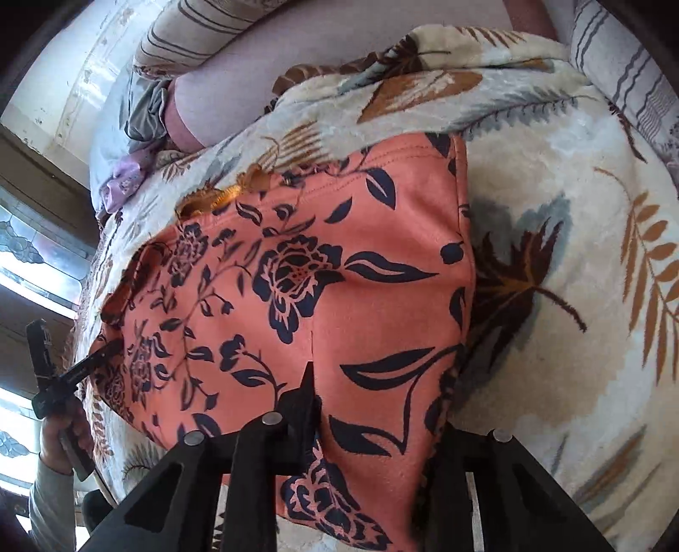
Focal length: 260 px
the point at column 217, row 313 distance from lens ... 187 mm
distance from camera to the point at column 470, row 114 ... 181 mm
est. distance the point at column 538, row 444 to the point at column 470, row 114 ... 268 mm
the point at column 235, row 98 z-depth ... 337 mm
measured depth of the point at column 538, row 444 ... 91 mm
